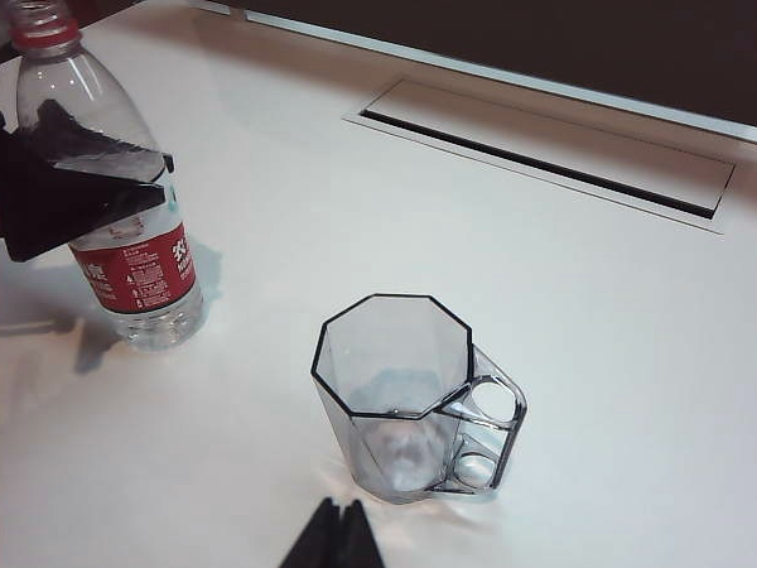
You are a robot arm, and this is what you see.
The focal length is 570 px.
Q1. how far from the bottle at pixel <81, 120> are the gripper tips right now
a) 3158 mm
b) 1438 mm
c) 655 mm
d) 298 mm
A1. d

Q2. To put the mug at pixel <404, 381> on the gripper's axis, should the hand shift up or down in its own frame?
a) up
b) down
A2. b

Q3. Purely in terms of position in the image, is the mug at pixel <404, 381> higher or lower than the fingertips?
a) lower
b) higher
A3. b

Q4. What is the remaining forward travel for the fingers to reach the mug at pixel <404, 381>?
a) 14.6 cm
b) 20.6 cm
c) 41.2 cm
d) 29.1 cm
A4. b

